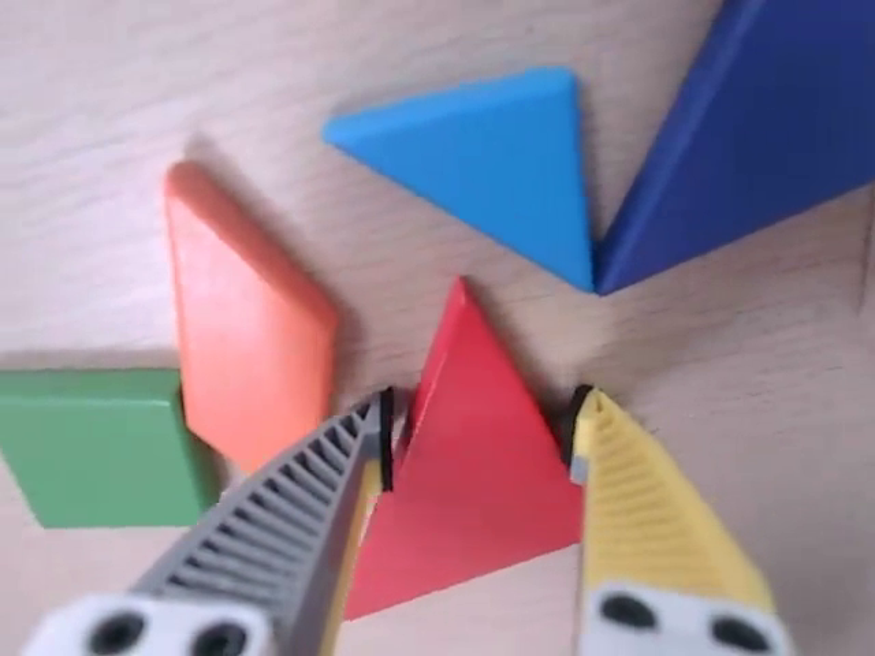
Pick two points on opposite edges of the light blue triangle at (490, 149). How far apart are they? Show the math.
Real size: about 2.2 cm
Opposite edges: (453, 215), (537, 69)
Size in the image = sqrt((537 - 453)^2 + (215 - 69)^2) = 168 px
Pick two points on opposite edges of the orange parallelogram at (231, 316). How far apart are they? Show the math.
Real size: about 2.5 cm
Opposite edges: (175, 321), (336, 307)
Size in the image = sqrt((336 - 175)^2 + (321 - 307)^2) = 162 px
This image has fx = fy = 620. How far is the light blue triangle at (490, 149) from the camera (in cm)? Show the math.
Distance from the camera = focal length * real size / size in the image = 620 * 2.2 / 168 = 8.1 cm
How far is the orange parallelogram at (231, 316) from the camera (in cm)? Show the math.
Distance from the camera = focal length * real size / size in the image = 620 * 2.5 / 162 = 9.6 cm
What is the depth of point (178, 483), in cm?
11.8
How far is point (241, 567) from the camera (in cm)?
8.0
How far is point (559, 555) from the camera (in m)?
0.151
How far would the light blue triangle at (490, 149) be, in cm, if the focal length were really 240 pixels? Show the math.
Distance from the camera = focal length * real size / size in the image = 240 * 2.2 / 168 = 3.1 cm
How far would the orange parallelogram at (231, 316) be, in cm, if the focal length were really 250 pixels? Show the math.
Distance from the camera = focal length * real size / size in the image = 250 * 2.5 / 162 = 3.9 cm
